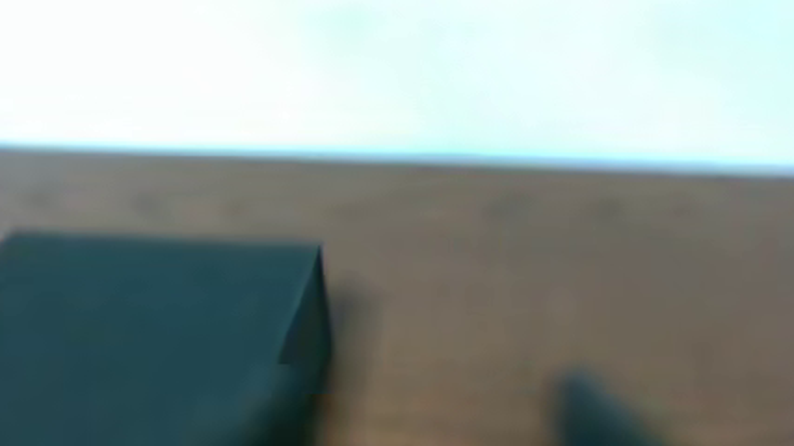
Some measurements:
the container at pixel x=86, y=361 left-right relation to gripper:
left
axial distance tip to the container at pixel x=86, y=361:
15 cm
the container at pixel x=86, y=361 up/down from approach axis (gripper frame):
12 cm down
